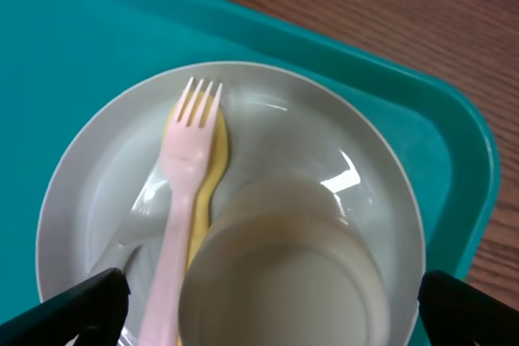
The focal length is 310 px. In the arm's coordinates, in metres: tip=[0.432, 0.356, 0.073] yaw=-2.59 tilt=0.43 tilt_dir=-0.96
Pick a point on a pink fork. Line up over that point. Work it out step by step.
Pink fork: pixel (185, 183)
Spot straight below the gripper: (272, 286)
Gap right in the image ≈ -0.045 m
Gap up in the image ≈ 0.030 m
Image right, in the arm's axes = (cos(yaw), sin(yaw)) = (cos(-2.59), sin(-2.59)) = (-0.852, -0.524)
Image up, in the arm's axes = (-sin(yaw), cos(yaw)) = (0.524, -0.852)
Move = gap right · image right + gap up · image up = -0.045 · (-0.852, -0.524) + 0.030 · (0.524, -0.852) = (0.054, -0.002) m
Goal = tip + move = (0.432, 0.356) + (0.054, -0.002) = (0.486, 0.354) m
Distance to move = √(0.054² + (-0.002)²) = 0.054 m
Lined up to begin with (within 0.02 m)? 0.054 ≥ 0.02, so no
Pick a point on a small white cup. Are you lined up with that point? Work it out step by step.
Small white cup: pixel (290, 244)
Spot straight below the gripper: (272, 286)
Gap right in the image ≈ 0.006 m
Gap up in the image ≈ 0.017 m
Image right, in the arm's axes = (cos(yaw), sin(yaw)) = (cos(-2.59), sin(-2.59)) = (-0.852, -0.524)
Image up, in the arm's axes = (-sin(yaw), cos(yaw)) = (0.524, -0.852)
Move = gap right · image right + gap up · image up = 0.006 · (-0.852, -0.524) + 0.017 · (0.524, -0.852) = (0.004, -0.018) m
Goal = tip + move = (0.432, 0.356) + (0.004, -0.018) = (0.436, 0.338) m
Distance to move = √(0.004² + (-0.018)²) = 0.018 m
Lined up (within 0.02 m)? 0.018 < 0.02, so yes
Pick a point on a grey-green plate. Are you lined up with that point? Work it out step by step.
Grey-green plate: pixel (98, 173)
Spot straight below the gripper: (272, 286)
Gap right in the image ≈ -0.094 m
Gap up in the image ≈ 0.034 m
Image right, in the arm's axes = (cos(yaw), sin(yaw)) = (cos(-2.59), sin(-2.59)) = (-0.852, -0.524)
Image up, in the arm's axes = (-sin(yaw), cos(yaw)) = (0.524, -0.852)
Move = gap right · image right + gap up · image up = -0.094 · (-0.852, -0.524) + 0.034 · (0.524, -0.852) = (0.098, 0.020) m
Goal = tip + move = (0.432, 0.356) + (0.098, 0.020) = (0.530, 0.376) m
Distance to move = √(0.098² + 0.020²) = 0.100 m
Lined up (within 0.02 m)? 0.100 ≥ 0.02, so no
